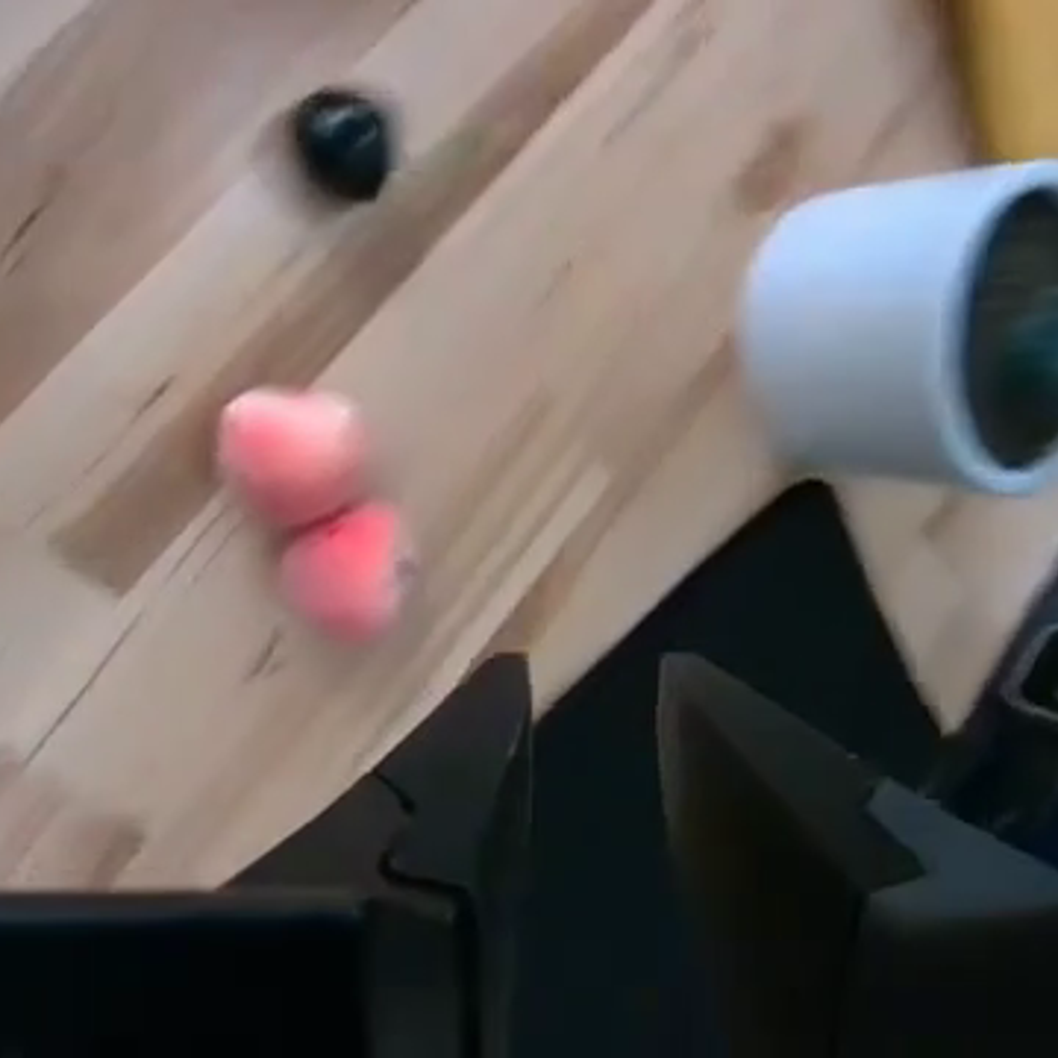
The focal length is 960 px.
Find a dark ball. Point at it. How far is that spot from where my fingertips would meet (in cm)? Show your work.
Where the fingertips would meet: pixel (611, 703), depth ≈ 11.0 cm
Dark ball: pixel (345, 136), depth ≈ 20.8 cm
Forward = object depth - fingertip depth = 20.8 - 11.0 = 9.8 cm
Right of the fingertips ≈ -4.9 cm
Down from the fingertips ≈ -10.7 cm
Total distance = √(forward² + right² + down²) = √(9.8² + (-4.9)² + (-10.7)²) = 15.3 cm
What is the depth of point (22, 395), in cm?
19.7
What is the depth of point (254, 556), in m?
0.230
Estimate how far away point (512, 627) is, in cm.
27.6
